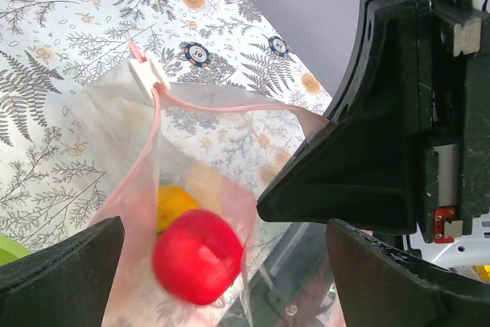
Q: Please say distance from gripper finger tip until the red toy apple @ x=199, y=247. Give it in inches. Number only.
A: 4.9
